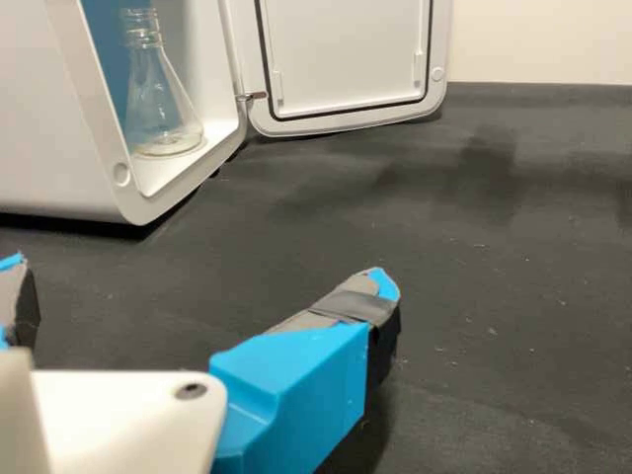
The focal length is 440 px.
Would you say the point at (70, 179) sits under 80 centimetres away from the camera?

Yes

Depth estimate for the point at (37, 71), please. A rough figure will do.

Approximately 30 centimetres

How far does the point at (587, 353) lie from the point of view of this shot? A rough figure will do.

Approximately 24 centimetres

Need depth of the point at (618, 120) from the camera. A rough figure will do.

Approximately 53 centimetres

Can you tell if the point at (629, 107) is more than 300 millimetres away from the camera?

Yes

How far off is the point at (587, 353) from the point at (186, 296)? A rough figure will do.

Approximately 24 centimetres

